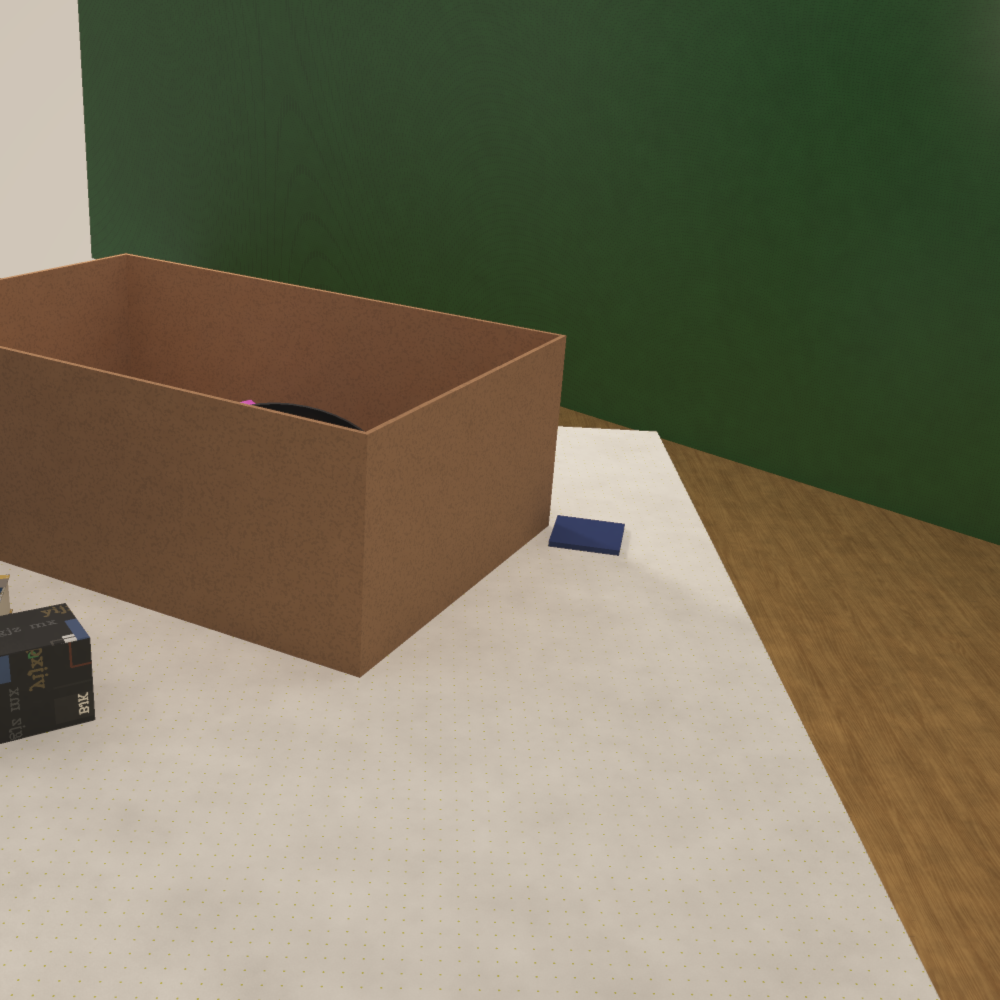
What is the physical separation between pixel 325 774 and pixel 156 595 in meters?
0.304

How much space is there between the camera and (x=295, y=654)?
42.33 inches

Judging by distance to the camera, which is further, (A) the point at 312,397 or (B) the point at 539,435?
(A) the point at 312,397

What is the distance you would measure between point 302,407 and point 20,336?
353 millimetres

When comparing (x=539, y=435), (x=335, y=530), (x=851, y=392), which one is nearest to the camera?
(x=335, y=530)

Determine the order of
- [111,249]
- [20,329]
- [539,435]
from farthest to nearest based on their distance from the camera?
1. [111,249]
2. [20,329]
3. [539,435]

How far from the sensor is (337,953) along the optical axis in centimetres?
74.8

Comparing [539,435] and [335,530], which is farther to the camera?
[539,435]

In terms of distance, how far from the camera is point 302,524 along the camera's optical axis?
3.367ft

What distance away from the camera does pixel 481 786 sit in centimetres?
91.8

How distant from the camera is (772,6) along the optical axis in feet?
11.887

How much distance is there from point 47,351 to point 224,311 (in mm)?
210

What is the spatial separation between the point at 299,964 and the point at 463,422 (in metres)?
0.528

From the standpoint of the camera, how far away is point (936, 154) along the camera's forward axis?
341.8 centimetres

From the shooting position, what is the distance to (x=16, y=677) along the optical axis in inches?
35.92

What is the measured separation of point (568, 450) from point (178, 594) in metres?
0.658

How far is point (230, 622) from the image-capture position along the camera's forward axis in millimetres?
1098

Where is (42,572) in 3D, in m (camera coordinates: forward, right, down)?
(1.188, -0.442, 0.070)

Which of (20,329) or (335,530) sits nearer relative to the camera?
(335,530)

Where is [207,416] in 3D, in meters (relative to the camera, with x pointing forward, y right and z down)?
(1.035, -0.246, -0.070)

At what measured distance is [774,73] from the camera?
3.669 metres

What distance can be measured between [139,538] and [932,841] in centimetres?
168.4

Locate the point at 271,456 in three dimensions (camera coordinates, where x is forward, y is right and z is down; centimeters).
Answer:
(101.8, -18.9, -3.6)
